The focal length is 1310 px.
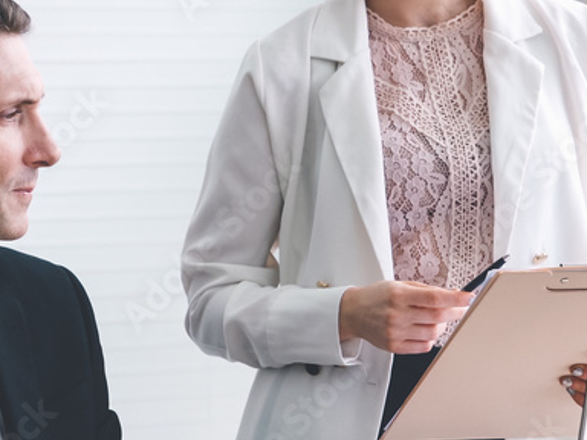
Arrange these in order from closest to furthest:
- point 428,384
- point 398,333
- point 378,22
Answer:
point 428,384, point 398,333, point 378,22

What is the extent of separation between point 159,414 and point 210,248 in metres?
1.78

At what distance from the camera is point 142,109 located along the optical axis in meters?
3.44

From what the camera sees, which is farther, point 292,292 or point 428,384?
point 292,292

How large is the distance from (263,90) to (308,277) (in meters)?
0.25

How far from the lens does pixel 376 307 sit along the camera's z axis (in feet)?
5.00

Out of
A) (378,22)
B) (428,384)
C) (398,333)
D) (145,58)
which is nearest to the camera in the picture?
(428,384)

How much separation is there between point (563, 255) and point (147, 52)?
77.5 inches

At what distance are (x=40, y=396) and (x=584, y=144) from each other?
2.46 ft

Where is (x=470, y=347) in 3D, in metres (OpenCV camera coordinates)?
(0.16, 0.12, 1.22)

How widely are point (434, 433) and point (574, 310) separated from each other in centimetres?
31

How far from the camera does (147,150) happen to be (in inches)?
136

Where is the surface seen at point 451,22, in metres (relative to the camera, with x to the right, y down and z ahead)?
(0.22, -0.27, 1.78)

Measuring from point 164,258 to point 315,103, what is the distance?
1.79m

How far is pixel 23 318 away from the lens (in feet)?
5.28

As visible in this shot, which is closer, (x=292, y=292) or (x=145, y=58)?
(x=292, y=292)

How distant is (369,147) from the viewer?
168 centimetres

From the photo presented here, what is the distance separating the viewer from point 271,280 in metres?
1.81

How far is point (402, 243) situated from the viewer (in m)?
1.69

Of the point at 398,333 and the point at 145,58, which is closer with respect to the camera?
the point at 398,333

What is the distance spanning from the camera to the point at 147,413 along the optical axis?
11.4 ft

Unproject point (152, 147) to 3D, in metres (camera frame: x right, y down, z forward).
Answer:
(-0.37, -0.19, 3.45)

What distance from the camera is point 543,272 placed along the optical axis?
1.11m
